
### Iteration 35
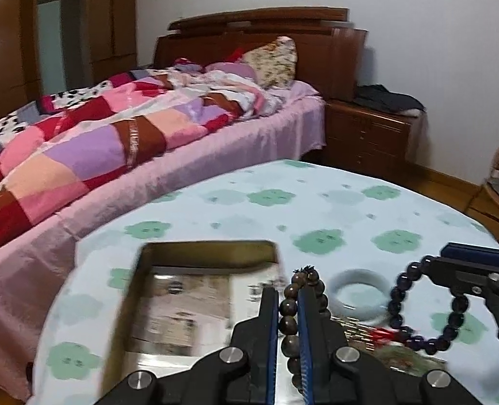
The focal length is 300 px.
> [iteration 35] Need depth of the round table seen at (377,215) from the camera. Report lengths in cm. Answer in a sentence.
That's 40.6 centimeters.

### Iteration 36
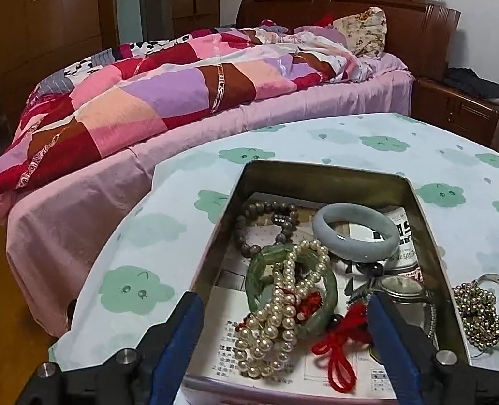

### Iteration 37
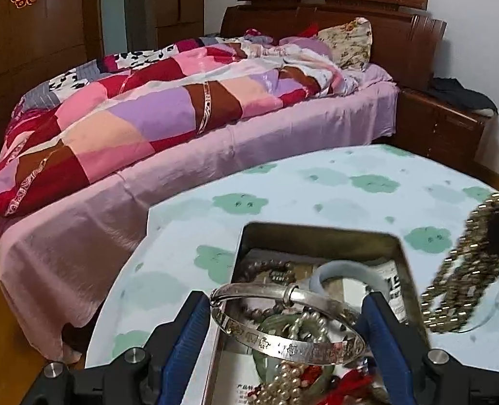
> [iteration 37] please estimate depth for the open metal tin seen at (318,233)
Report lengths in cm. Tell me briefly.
Around 26.8 centimeters.
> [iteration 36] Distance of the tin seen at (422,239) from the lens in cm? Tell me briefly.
About 19.1 centimeters from the camera.
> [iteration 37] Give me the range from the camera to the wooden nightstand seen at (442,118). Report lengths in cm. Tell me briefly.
Somewhere near 129.3 centimeters.
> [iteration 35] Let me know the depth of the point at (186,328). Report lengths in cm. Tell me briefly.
Close to 26.2 centimeters.
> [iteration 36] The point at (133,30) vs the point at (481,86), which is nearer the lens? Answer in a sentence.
The point at (481,86) is in front.
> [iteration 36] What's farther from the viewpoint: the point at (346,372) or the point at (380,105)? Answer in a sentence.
I think the point at (380,105).
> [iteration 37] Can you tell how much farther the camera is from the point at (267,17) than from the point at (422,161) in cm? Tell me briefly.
169.1 centimeters, approximately.
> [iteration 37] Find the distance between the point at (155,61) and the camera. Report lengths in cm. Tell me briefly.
Depth: 167.0 centimeters.
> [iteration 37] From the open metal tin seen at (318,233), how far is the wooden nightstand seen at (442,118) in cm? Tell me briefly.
147.2 centimeters or so.
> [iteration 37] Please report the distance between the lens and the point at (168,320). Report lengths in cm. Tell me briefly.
23.0 centimeters or so.
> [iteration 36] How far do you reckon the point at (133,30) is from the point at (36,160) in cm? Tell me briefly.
Somewhere around 345.9 centimeters.
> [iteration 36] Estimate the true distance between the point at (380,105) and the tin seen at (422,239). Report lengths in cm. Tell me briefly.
roughly 128.6 centimeters
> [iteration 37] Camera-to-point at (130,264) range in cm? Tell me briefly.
31.7 centimeters.
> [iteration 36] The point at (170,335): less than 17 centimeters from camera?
yes
